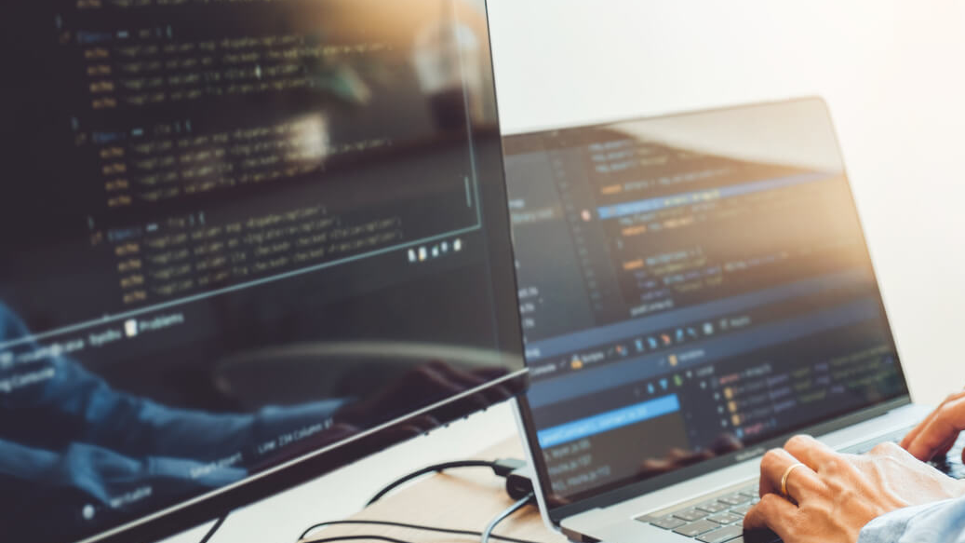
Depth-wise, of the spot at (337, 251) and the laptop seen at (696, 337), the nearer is the spot at (337, 251).
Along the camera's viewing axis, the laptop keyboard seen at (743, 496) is 79.4 cm out.
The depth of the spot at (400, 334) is 65.5 cm.
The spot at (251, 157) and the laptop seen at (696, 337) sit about 37.1 cm from each other.
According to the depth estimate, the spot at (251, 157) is 58.3 cm from the camera.
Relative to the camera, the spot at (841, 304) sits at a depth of 93.4 cm.
